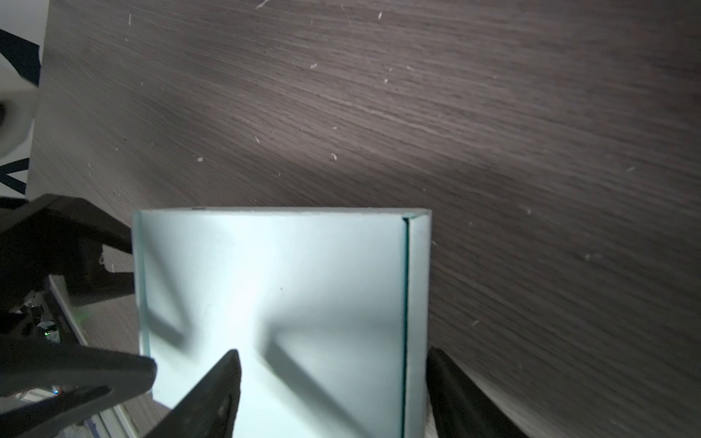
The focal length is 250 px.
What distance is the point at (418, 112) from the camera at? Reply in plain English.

11.9cm from the camera.

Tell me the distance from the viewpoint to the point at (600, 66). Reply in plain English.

Depth: 9.0cm.

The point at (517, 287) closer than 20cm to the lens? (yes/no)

Yes

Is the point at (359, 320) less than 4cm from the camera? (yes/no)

No

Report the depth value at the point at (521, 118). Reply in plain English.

It's roughly 10.0cm from the lens.

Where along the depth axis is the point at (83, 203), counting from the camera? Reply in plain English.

Somewhere near 15.1cm.

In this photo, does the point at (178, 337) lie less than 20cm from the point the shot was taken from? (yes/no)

Yes

